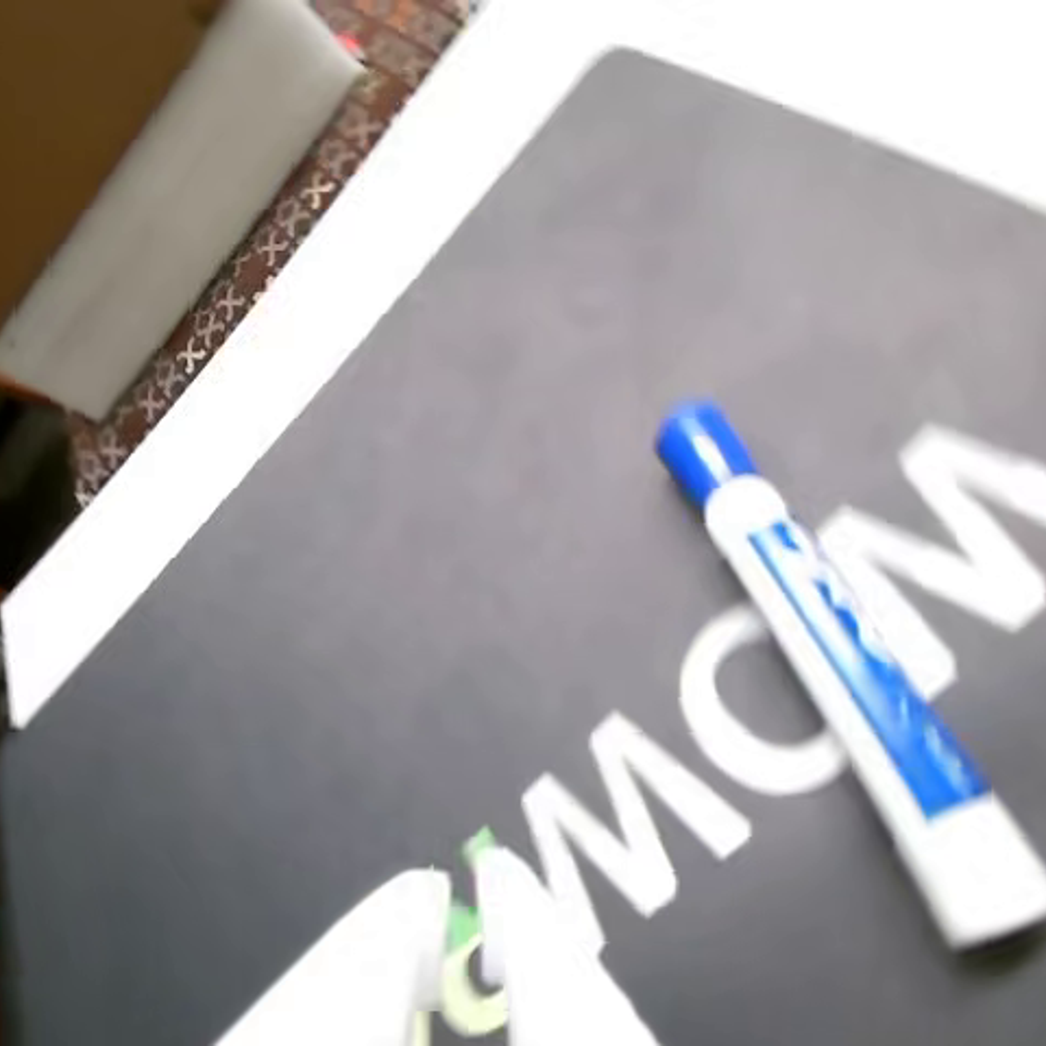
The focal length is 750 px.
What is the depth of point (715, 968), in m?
0.157
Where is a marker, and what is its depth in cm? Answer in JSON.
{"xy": [983, 881], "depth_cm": 12.2}
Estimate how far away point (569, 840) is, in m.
0.183
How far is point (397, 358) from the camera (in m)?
0.275
